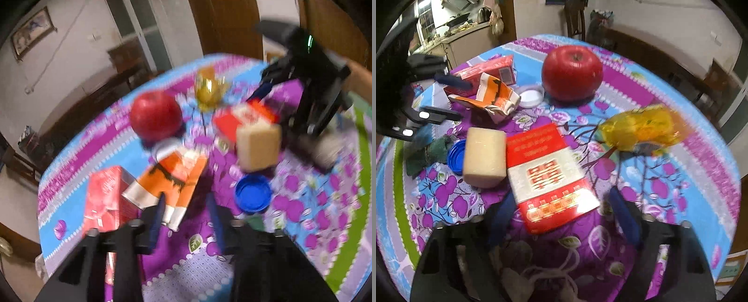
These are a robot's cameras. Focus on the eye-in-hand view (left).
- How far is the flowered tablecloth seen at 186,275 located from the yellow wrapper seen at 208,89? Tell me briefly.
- Around 26.8cm, point to point.
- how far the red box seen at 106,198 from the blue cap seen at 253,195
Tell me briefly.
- Just about 15.1cm.
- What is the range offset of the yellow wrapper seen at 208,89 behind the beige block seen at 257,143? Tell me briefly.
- by 11.5cm
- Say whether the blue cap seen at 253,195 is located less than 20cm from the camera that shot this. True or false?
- True.
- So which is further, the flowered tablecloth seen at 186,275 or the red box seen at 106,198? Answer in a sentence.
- The red box is the farther one.
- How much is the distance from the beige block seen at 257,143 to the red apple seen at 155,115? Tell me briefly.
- Approximately 13.4cm.
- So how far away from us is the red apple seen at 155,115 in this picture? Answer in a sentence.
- It's about 19.0cm away.
